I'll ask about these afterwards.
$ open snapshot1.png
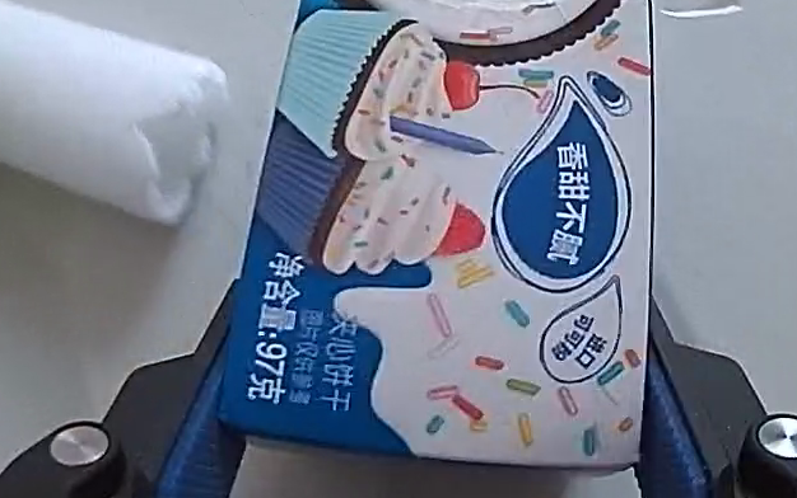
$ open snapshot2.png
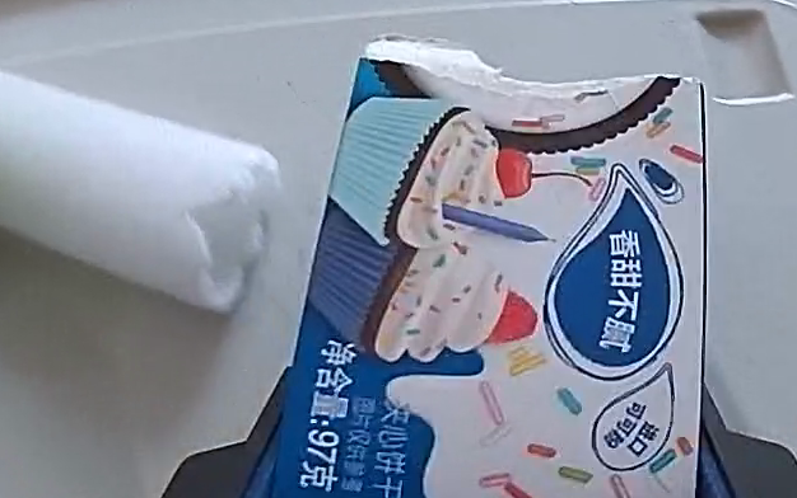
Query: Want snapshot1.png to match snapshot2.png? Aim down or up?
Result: Up
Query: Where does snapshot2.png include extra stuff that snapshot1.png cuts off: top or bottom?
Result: Top
